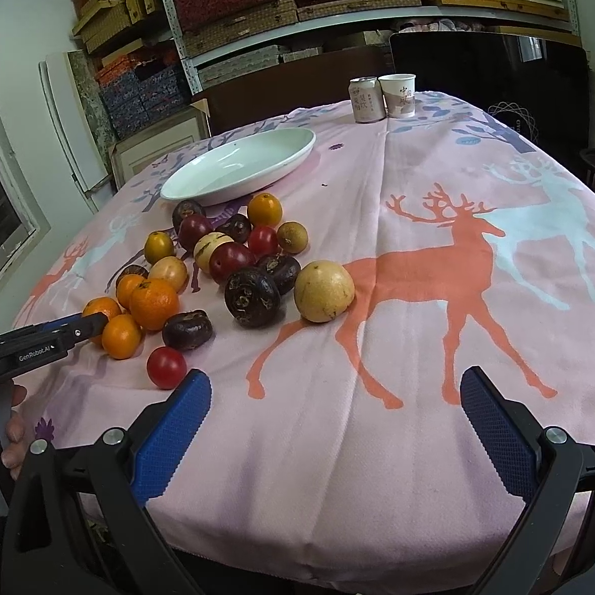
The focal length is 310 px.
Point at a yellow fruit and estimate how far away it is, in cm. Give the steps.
Position in the image: (324, 291)
Endpoints: (298, 309), (348, 271)
Size in pixels = sqrt((348 - 298)**2 + (309 - 271)**2) = 63 px
Real size ~ 4.1 cm
Depth = focal length * real size / size in pixels = 310 * 4.1 / 63 = 20.2 cm
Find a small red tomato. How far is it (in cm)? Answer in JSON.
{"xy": [166, 367], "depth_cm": 17.7}
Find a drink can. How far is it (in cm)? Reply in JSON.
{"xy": [367, 99], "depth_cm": 52.1}
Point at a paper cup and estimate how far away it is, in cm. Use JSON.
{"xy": [399, 95], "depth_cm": 50.2}
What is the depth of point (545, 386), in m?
0.133
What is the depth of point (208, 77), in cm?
115.5
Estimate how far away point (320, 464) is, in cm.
13.0
